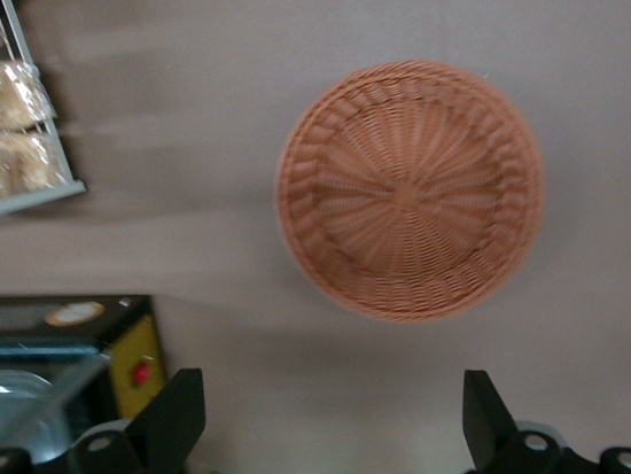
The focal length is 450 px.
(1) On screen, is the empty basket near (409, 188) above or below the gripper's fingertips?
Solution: above
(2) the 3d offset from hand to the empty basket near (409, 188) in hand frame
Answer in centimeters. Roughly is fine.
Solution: 6 cm right, 4 cm up and 38 cm forward
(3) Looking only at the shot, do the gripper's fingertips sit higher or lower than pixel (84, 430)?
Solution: higher
